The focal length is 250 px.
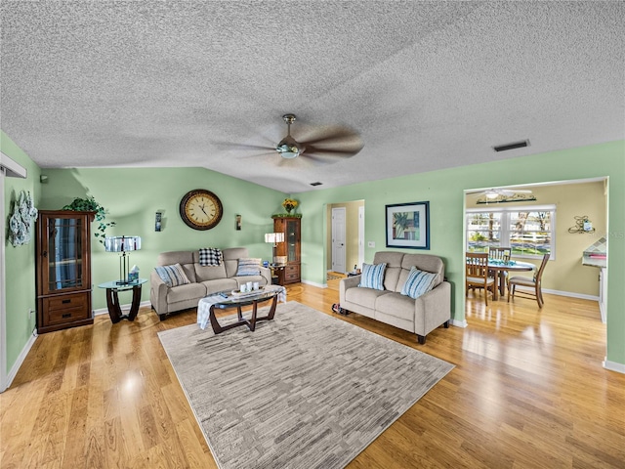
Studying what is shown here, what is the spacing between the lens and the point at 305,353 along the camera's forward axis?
2.89m

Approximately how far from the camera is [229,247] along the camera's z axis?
5.67m

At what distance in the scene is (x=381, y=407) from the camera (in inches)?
79.7

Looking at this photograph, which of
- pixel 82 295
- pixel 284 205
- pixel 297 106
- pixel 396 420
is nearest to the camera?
pixel 396 420

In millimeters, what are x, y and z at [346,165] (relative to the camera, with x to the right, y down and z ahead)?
(546, -1116, 4113)

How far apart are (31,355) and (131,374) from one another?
4.62 ft

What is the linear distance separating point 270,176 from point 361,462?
467 cm

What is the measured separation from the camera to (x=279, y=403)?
2.08 m

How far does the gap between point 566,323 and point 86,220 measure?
7144 millimetres

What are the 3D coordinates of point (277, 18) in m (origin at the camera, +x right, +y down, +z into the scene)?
(-0.17, -1.09, 1.28)

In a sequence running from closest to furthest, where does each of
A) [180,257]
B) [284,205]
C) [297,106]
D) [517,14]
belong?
[517,14] < [297,106] < [180,257] < [284,205]

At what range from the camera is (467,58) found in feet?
5.20

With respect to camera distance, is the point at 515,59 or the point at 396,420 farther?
the point at 396,420

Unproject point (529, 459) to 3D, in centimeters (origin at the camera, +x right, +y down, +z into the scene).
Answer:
(134, 139, 157)

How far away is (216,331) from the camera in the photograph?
3.38m

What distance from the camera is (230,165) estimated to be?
4688mm

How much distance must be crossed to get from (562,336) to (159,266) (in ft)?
20.1

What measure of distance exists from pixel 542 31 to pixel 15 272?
474 centimetres

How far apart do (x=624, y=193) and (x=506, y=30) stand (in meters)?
2.44

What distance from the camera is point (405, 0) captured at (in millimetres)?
1195

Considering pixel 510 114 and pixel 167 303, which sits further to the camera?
pixel 167 303

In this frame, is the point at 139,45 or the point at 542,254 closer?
the point at 139,45

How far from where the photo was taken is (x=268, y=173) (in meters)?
5.05
